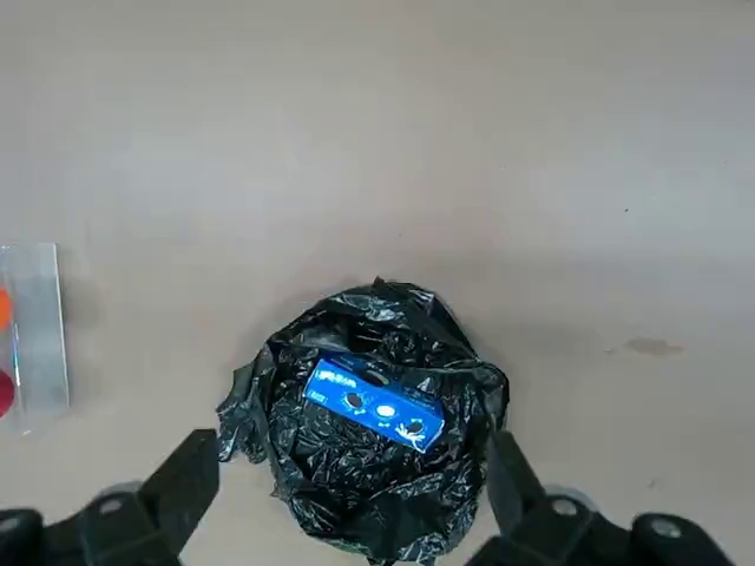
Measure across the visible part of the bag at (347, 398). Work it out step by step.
Real size ≈ 36.2 cm
Edge pixels: (281, 329), (471, 526)
Size in pixels = √((471 - 281)² + (526 - 329)²) = 274 px
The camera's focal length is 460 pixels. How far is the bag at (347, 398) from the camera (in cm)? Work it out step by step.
Distance = focal length · real size / size in pixels = 460 · 36.2 / 274 = 60.8 cm
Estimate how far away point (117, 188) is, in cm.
58.6
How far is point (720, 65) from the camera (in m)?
0.571
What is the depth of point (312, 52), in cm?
56.3
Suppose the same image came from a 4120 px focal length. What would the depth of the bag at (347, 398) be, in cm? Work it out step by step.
Distance = focal length · real size / size in pixels = 4120 · 36.2 / 274 = 544.3 cm
